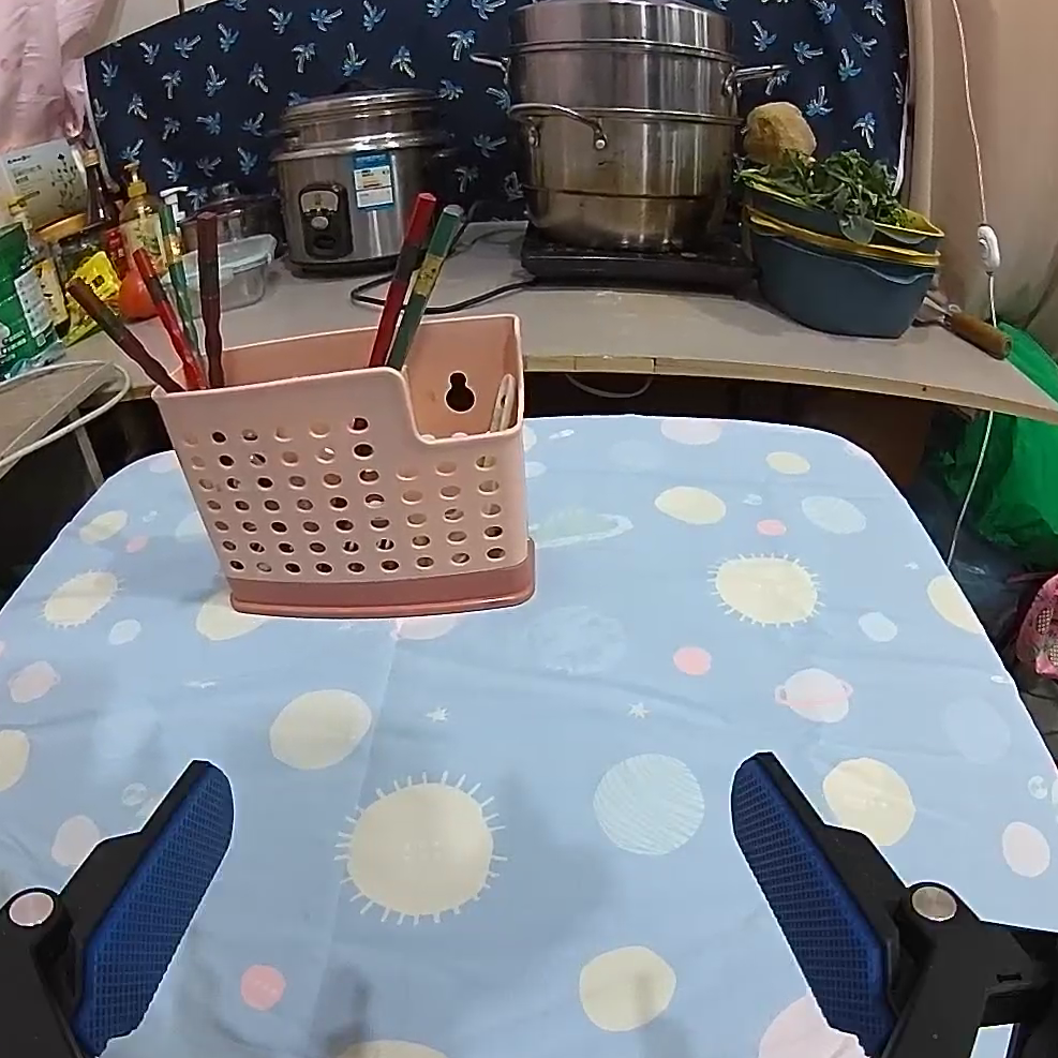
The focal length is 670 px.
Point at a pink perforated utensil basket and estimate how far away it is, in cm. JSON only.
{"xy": [352, 490], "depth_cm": 32.4}
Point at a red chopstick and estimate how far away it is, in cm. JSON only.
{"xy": [417, 228], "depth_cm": 23.7}
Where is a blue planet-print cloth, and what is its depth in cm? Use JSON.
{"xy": [482, 993], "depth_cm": 21.4}
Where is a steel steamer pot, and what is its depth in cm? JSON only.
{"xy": [620, 83], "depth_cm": 55.3}
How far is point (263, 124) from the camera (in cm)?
92.2
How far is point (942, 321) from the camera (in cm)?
68.1
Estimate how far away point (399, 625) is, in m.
0.367
